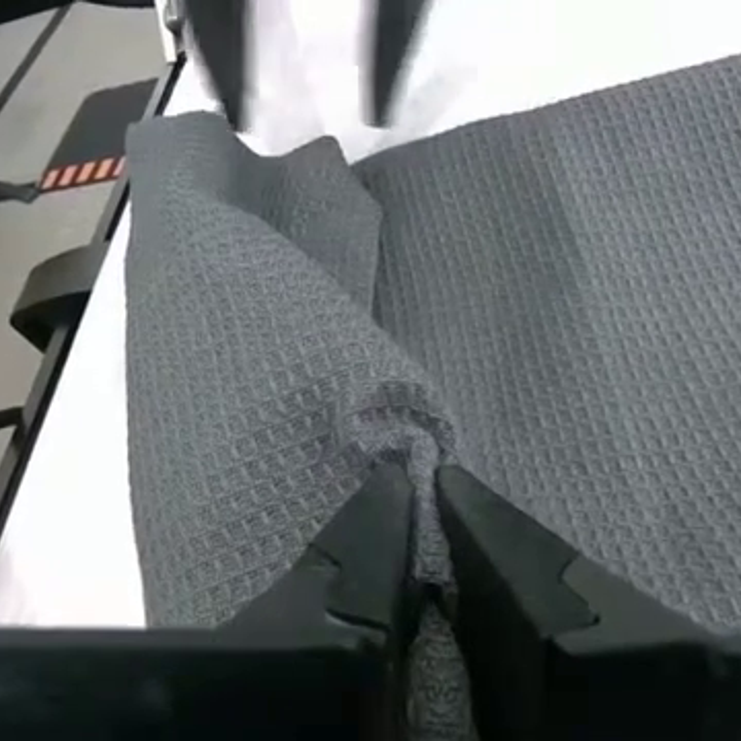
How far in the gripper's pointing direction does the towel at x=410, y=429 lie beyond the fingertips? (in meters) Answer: about 0.007 m
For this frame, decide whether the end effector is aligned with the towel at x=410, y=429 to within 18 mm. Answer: yes
